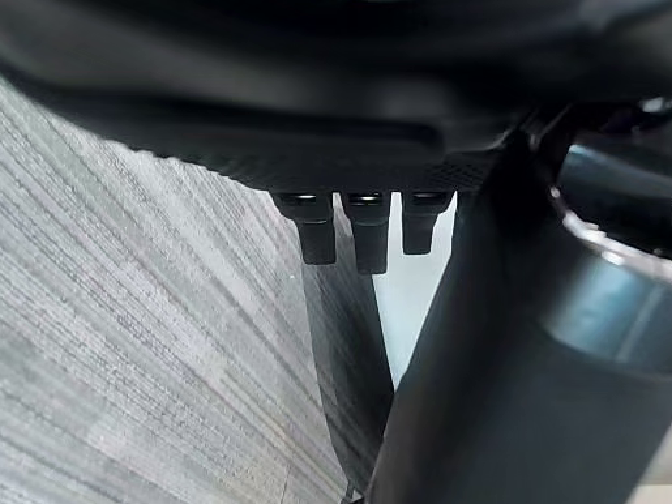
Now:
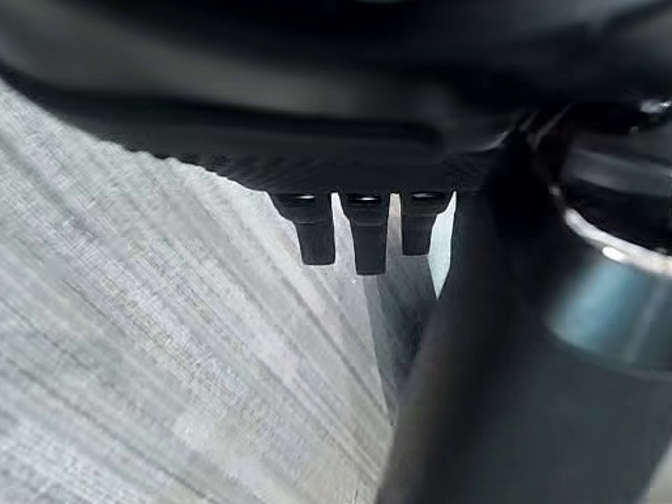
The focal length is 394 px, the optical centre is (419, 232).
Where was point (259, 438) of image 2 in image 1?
[180, 441]
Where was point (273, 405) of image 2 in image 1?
[197, 407]
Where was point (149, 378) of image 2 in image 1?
[59, 388]
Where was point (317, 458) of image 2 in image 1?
[244, 456]
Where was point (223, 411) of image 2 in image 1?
[142, 417]
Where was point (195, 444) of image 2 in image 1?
[110, 452]
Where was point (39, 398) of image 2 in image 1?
out of view
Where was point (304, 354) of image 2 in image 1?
[234, 354]
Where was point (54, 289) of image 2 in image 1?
out of view
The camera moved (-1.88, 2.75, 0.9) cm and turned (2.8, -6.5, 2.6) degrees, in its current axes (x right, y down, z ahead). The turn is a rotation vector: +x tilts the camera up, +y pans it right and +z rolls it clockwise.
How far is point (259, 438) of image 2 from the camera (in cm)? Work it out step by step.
Match in image 1: (180, 441)
Lens distortion: small
Without the rotation = (180, 441) rotated by (-2.8, 6.5, -2.6) degrees = (242, 463)
Disparity in y = 463 − 438 = 25 px
Pixels from centre = 463 − 232 = 231 px
Depth = (focal length × move down − pixels from centre × move ahead) ÷ disparity = (394 × 2.75 − 231 × 0.9) ÷ 25 = (1083.5 − 207.9) ÷ 25 = 875.6 ÷ 25 = 35.0 cm
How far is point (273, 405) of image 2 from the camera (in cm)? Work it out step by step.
Match in image 1: (197, 407)
Lens distortion: small
Without the rotation = (197, 407) rotated by (-2.8, 6.5, -2.6) degrees = (256, 429)
Disparity in y = 429 − 405 = 24 px
Pixels from centre = 429 − 232 = 197 px
Depth = (focal length × move down − pixels from centre × move ahead) ÷ disparity = (394 × 2.75 − 197 × 0.9) ÷ 24 = (1083.5 − 177.3) ÷ 24 = 906.2 ÷ 24 = 37.8 cm
